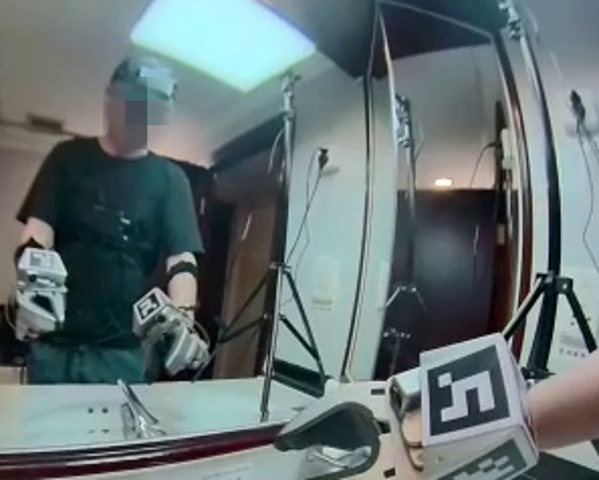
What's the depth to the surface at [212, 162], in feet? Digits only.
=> 7.6
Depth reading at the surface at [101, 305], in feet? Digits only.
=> 2.4
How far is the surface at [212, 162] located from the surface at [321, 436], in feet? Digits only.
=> 7.6
